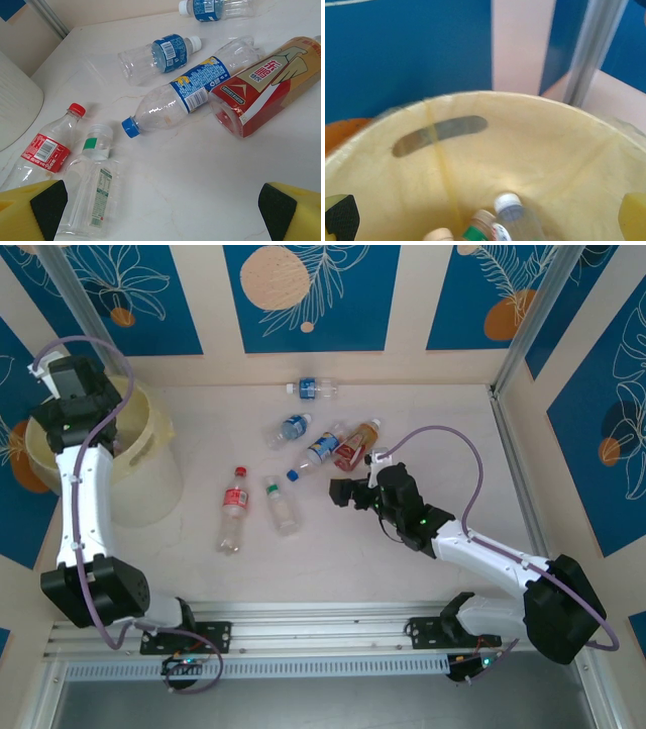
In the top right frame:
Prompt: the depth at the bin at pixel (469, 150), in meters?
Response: Close to 0.265 meters.

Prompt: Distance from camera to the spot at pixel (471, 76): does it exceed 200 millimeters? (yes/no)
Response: Yes.

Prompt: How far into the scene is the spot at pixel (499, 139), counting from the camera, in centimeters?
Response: That's 25.5 centimeters.

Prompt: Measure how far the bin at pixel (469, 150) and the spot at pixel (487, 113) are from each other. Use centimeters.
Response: About 5.2 centimeters.

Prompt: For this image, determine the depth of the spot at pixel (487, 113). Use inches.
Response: Looks like 9.1 inches.

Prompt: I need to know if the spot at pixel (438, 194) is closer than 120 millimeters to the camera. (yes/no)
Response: No.

